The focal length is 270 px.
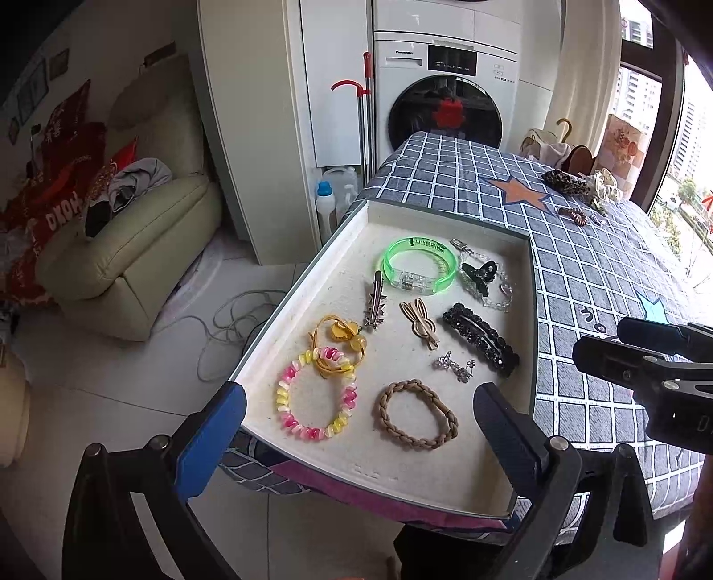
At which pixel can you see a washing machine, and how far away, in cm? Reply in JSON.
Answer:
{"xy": [446, 98], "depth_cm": 81.1}

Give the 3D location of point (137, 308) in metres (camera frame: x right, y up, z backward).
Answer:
(-0.685, -0.010, -0.644)

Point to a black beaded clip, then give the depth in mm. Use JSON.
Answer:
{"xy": [480, 337], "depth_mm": 222}

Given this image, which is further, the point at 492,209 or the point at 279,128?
the point at 279,128

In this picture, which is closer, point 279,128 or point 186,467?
point 186,467

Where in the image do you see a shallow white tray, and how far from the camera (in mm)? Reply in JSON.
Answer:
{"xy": [308, 286], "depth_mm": 256}

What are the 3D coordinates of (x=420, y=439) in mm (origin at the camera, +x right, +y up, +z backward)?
(45, -97, -179)

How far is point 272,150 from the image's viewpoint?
74.9 centimetres

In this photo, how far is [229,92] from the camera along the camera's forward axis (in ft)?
1.860

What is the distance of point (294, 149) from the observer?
75.4 centimetres

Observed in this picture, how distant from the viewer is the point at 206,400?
76.2cm

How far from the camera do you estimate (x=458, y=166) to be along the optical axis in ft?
1.572

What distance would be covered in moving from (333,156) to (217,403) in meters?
1.201

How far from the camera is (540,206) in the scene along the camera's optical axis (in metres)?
0.390

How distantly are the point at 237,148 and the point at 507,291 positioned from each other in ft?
2.871

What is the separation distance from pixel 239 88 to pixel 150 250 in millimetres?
556

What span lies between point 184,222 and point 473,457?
1.039 metres

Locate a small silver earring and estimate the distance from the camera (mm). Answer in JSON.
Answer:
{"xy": [456, 367], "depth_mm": 213}

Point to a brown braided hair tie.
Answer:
[415, 420]

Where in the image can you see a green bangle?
(419, 263)

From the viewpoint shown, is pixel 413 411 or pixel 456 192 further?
pixel 456 192

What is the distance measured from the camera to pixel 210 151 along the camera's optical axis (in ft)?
2.918

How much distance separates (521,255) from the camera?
28.3 centimetres
